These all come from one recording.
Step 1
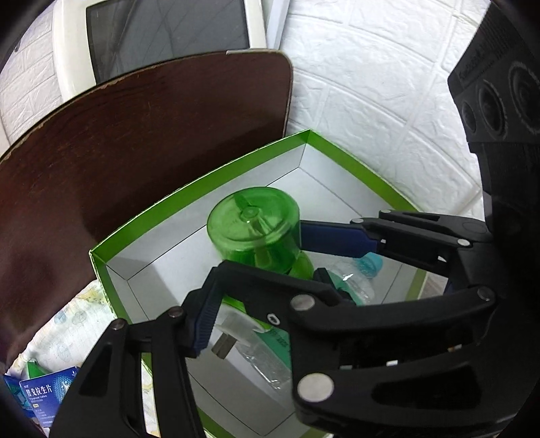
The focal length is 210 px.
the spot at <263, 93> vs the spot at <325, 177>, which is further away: the spot at <325, 177>
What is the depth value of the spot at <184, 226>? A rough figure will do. 0.19 m
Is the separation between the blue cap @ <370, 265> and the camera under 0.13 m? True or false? false
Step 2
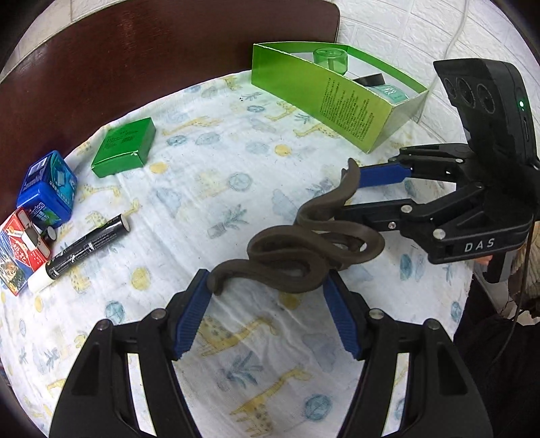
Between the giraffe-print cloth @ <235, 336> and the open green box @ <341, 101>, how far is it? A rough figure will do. 0.23 m
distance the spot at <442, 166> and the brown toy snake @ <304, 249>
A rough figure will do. 0.13 m
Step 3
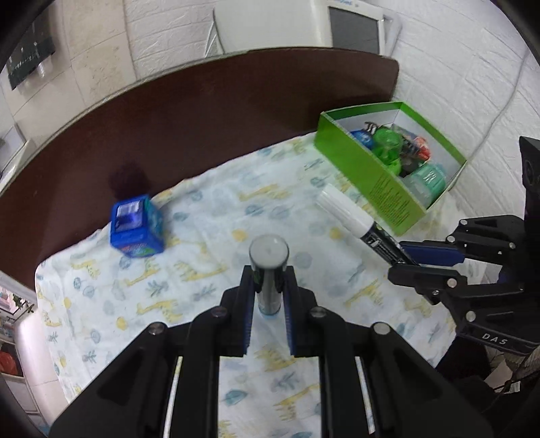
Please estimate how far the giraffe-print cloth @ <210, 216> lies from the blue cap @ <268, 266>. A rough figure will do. 0.18 m
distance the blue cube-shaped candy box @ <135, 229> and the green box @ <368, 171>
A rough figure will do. 0.29 m
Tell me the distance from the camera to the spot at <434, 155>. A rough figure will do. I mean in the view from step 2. 0.13 m
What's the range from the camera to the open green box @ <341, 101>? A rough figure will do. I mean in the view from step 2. 0.18 m
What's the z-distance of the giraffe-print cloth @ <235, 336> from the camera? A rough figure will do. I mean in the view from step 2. 0.10 m
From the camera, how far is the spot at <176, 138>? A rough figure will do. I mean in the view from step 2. 0.18 m
